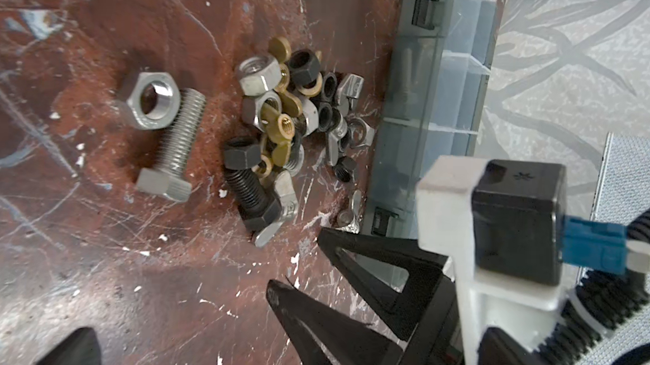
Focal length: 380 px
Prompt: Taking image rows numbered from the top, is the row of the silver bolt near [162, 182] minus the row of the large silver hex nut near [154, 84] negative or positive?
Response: positive

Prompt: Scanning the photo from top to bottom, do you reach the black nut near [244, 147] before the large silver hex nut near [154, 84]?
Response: no

